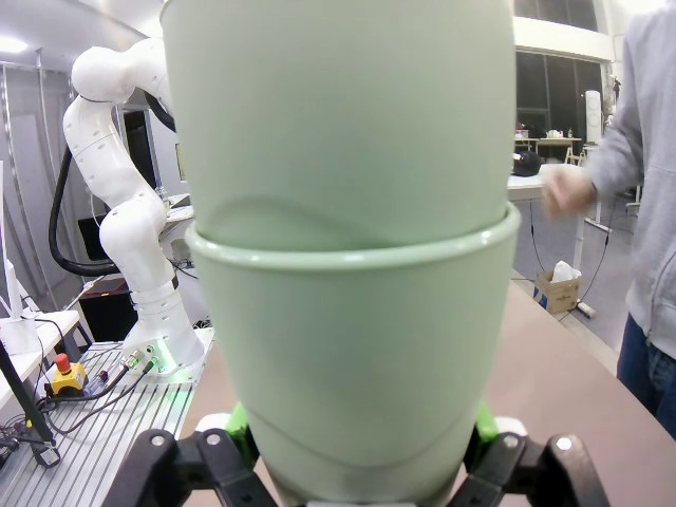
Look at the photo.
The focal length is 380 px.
(1) Give me the direct distance from the spot at (155, 444) to the spot at (44, 47). (Unit: centimeters) Answer in a sentence.
Solution: The direct distance between the spot at (155, 444) and the spot at (44, 47) works out to 461.3 cm.
(2) Please estimate how far the spot at (350, 417) lies from the spot at (99, 289). (Unit: centimeters) Answer in a sentence.
Solution: The segment joining the spot at (350, 417) and the spot at (99, 289) has a length of 261.9 cm.
(3) What's the distance from my viewpoint to the spot at (394, 66), in centimeters? Answer in a sentence.
Solution: The range from the camera to the spot at (394, 66) is 4.9 cm.
(4) The spot at (24, 136) or the spot at (155, 444), which one's closer? Answer in a sentence.
Solution: In this photo, of the spot at (155, 444) and the spot at (24, 136), the one closer to the camera is the spot at (155, 444).
